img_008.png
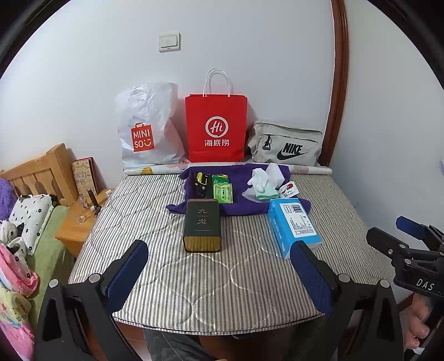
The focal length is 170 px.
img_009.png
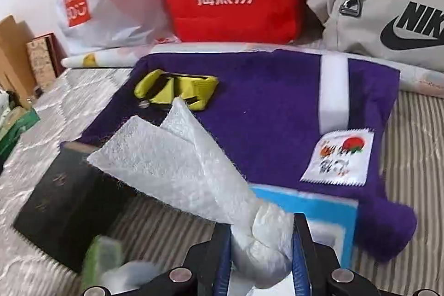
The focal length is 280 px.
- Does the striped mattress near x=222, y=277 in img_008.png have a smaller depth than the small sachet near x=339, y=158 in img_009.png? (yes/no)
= No.
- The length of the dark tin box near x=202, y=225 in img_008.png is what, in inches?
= 5.2
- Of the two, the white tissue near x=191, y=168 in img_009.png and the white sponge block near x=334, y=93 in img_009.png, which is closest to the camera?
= white tissue
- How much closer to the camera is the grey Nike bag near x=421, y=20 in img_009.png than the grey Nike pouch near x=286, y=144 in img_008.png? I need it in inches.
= 12.9
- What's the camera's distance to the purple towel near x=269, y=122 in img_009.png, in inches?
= 13.1
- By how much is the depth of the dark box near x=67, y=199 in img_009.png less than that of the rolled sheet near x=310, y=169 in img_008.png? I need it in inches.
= 17.4
